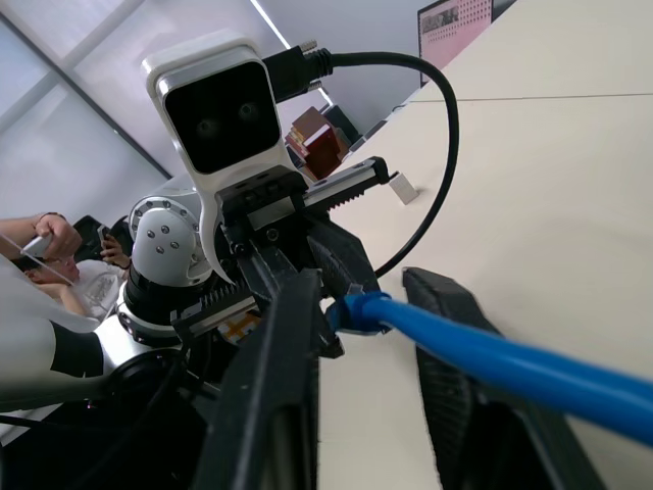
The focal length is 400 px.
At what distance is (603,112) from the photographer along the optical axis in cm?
32.9

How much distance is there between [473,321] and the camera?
7.2 centimetres

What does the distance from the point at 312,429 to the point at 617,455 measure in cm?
18.1

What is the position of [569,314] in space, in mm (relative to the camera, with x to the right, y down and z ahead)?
(143, 39, 230)

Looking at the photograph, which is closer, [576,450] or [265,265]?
[576,450]

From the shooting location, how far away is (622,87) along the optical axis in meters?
0.33

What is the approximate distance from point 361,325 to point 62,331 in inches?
12.08

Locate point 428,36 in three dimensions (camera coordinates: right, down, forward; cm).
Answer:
(29.2, -58.2, 110.0)

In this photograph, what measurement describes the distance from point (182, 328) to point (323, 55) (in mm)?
135

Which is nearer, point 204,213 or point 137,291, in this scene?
point 204,213

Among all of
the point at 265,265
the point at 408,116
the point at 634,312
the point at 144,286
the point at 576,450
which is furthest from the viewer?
the point at 408,116

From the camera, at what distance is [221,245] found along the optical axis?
0.18 meters

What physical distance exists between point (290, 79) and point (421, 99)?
1.839 feet

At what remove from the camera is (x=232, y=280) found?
0.18m

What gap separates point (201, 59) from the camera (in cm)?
14.1

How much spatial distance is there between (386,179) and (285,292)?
4.70 inches

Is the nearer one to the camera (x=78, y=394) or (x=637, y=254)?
(x=637, y=254)

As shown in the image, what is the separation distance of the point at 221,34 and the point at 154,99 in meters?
0.04

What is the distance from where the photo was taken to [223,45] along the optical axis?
14.4 centimetres

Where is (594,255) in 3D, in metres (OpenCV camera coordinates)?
(0.167, 0.005, 0.245)

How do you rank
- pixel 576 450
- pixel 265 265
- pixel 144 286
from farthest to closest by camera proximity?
pixel 144 286 > pixel 265 265 > pixel 576 450

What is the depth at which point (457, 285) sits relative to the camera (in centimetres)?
8.4

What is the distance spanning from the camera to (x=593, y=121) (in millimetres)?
329
